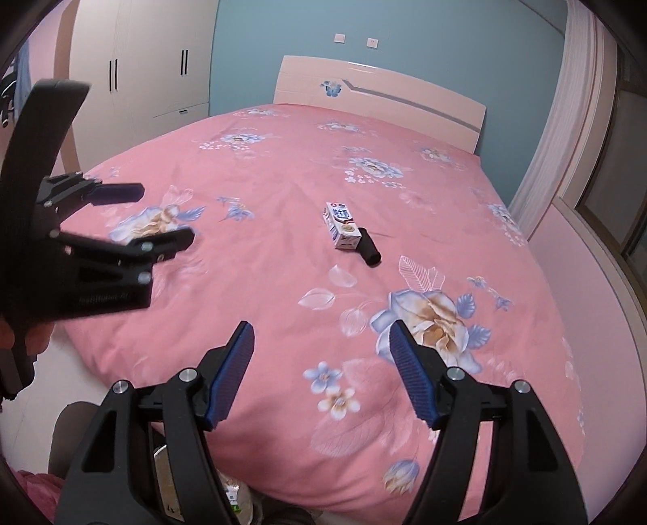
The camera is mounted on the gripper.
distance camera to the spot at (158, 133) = 173cm.
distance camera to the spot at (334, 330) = 36cm.
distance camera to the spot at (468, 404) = 6cm.
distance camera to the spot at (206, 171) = 69cm.
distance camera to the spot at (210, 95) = 209cm.
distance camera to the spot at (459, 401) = 6cm.
